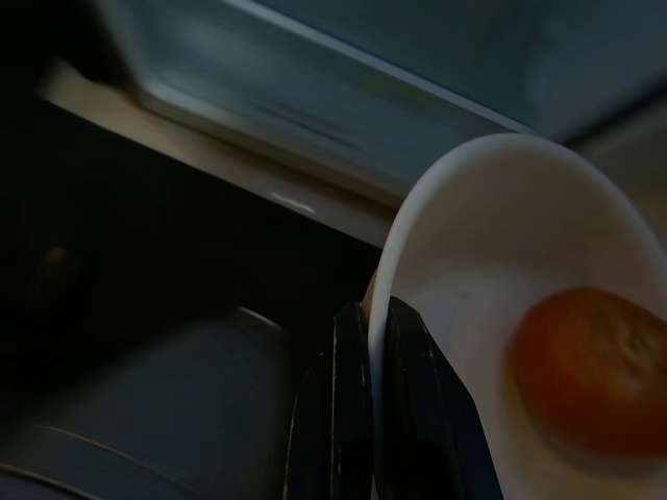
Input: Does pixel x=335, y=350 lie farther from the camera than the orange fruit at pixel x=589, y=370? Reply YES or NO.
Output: NO
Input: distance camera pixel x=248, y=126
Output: about 24.3 in
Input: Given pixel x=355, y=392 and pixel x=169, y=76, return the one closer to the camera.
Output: pixel x=355, y=392
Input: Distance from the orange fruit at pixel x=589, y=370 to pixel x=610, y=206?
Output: about 2.3 in
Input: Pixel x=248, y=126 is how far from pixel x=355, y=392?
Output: about 23.5 in
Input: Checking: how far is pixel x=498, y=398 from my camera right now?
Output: about 5.7 in
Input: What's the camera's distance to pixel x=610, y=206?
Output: about 5.8 in
